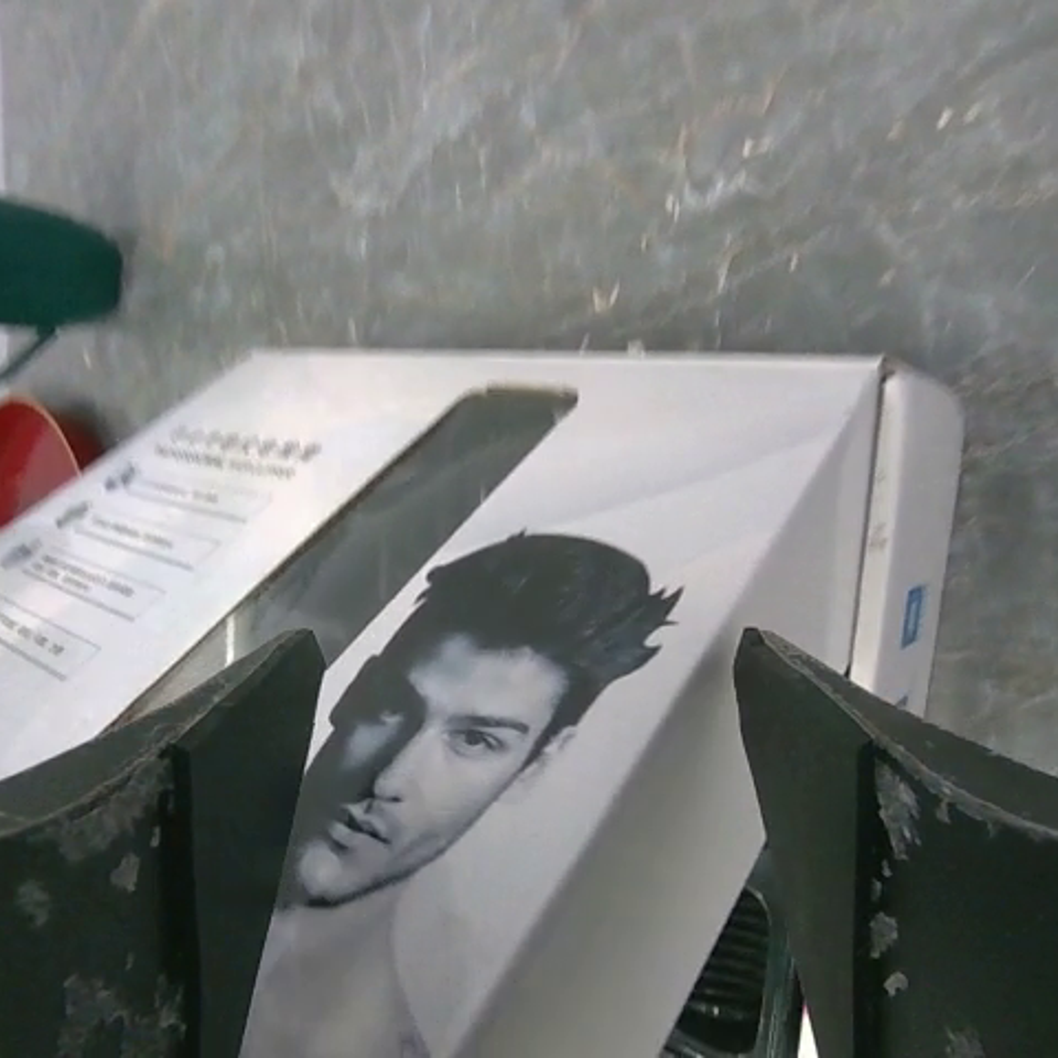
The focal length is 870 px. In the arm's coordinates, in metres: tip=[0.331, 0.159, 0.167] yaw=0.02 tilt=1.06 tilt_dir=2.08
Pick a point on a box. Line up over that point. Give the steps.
Box: pixel (549, 538)
Going straight down, the gripper lands at: (559, 646)
Error right in the image ≈ -0.020 m
Error up in the image ≈ 0.019 m
Image right, in the arm's axes = (cos(yaw), sin(yaw)) = (cos(0.02), sin(0.02)) = (1.000, 0.020)
Image up, in the arm's axes = (-sin(yaw), cos(yaw)) = (-0.020, 1.000)
Move = error right × image right + error up × image up = -0.020 × (1.000, 0.020) + 0.019 × (-0.020, 1.000) = (-0.020, 0.019) m
New position = tip + move = (0.331, 0.159) + (-0.020, 0.019) = (0.311, 0.178) m
Length of the move = √((-0.020)² + 0.019²) = 0.028 m
Lined up before the move (within 0.02 m)? 0.028 ≥ 0.02, so no
